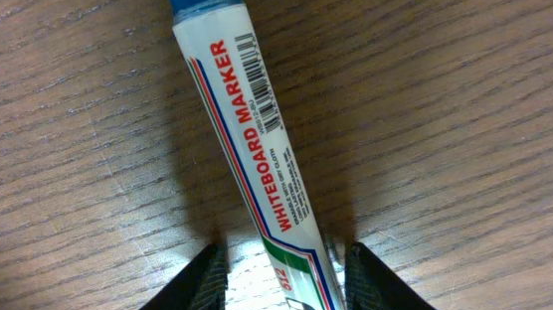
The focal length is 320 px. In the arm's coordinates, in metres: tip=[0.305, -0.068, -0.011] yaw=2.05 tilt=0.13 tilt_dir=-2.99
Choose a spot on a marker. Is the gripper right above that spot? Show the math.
Marker: pixel (213, 31)
Going straight down, the gripper lands at: (283, 268)
Error right in the image ≈ -0.015 m
Error up in the image ≈ 0.065 m
Image right, in the arm's axes = (cos(yaw), sin(yaw)) = (cos(2.05), sin(2.05)) = (-0.461, 0.887)
Image up, in the arm's axes = (-sin(yaw), cos(yaw)) = (-0.887, -0.461)
Move = error right × image right + error up × image up = -0.015 × (-0.461, 0.887) + 0.065 × (-0.887, -0.461) = (-0.051, -0.043) m
New position = tip + move = (0.305, -0.068) + (-0.051, -0.043) = (0.254, -0.111) m
Length of the move = √((-0.051)² + (-0.043)²) = 0.067 m
Lined up (within 0.02 m)? 0.067 ≥ 0.02, so no
